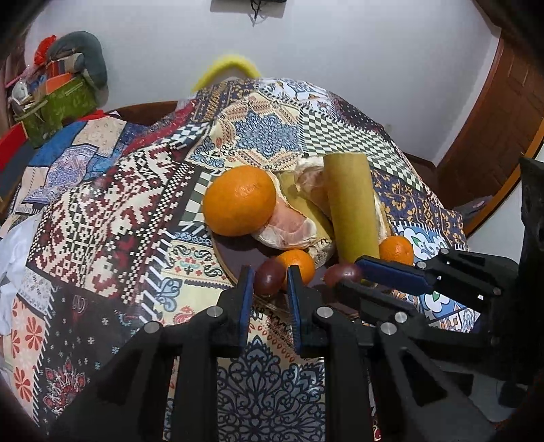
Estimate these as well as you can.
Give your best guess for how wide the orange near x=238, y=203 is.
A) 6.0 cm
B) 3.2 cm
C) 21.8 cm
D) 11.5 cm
A

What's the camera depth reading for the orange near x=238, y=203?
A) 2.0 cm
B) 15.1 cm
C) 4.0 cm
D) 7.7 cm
B

